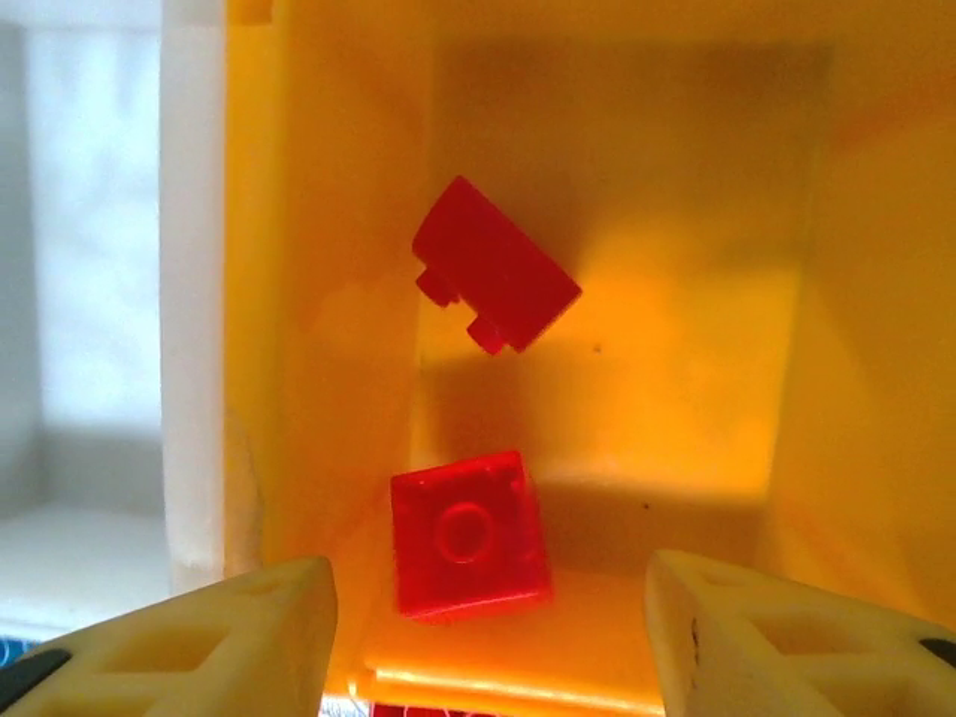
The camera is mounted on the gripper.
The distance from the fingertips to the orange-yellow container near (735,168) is 11.4 cm.
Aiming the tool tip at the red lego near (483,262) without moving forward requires 0.1 cm left and 3.9 cm up.
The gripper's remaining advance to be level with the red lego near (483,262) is 4.8 cm.
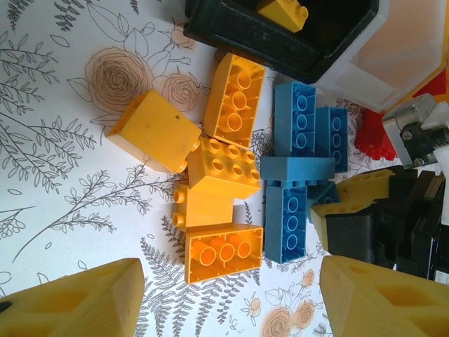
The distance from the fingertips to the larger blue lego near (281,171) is 13.4 cm.
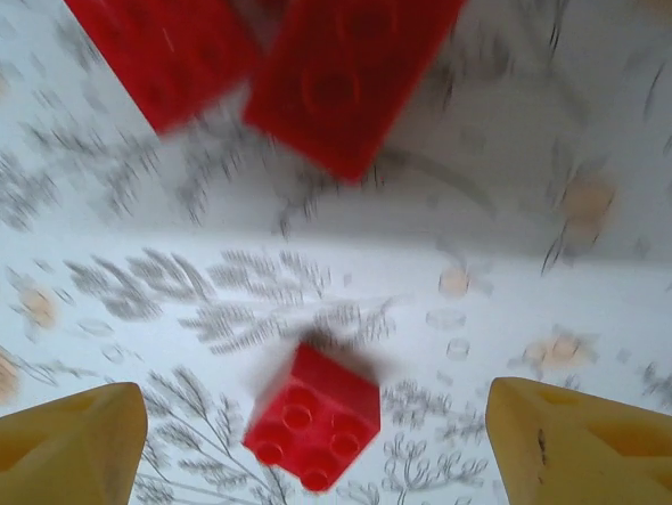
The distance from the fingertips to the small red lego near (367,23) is 8.0 cm.
